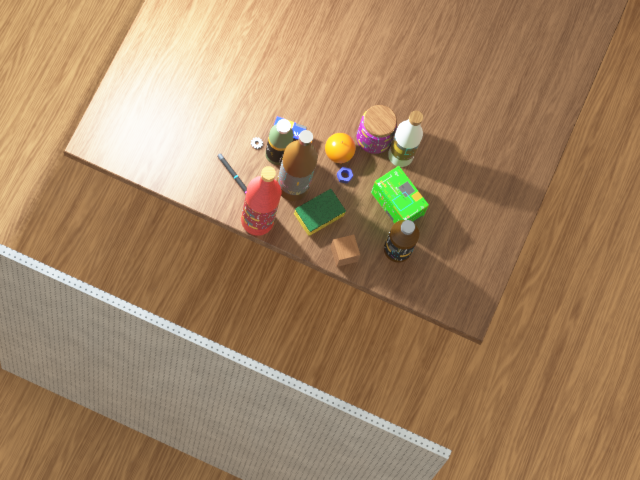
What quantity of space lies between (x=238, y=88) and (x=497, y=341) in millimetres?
1099

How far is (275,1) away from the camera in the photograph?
4504 millimetres

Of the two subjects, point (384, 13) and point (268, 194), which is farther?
point (384, 13)

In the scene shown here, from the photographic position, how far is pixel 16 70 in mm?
5132

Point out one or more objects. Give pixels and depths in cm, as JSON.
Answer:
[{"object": "bottle", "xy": [297, 167], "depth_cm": 415.8}]

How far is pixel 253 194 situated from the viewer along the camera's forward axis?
411.7cm

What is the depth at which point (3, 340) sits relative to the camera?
4580mm

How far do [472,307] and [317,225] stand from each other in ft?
1.316

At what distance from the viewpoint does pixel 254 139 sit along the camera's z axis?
172.18 inches

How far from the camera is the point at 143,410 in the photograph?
461.7 centimetres

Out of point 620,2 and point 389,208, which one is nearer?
point 389,208

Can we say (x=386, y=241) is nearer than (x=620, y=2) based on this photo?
Yes

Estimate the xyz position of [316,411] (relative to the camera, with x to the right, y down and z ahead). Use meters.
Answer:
(-0.007, 0.362, 3.979)

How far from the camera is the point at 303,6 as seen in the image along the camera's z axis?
14.788 feet

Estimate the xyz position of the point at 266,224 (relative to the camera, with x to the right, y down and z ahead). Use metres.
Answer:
(-0.121, -0.035, 4.243)

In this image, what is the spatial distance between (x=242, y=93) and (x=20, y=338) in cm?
79.0

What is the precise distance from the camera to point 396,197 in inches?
169.05

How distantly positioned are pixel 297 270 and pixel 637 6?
1284 mm
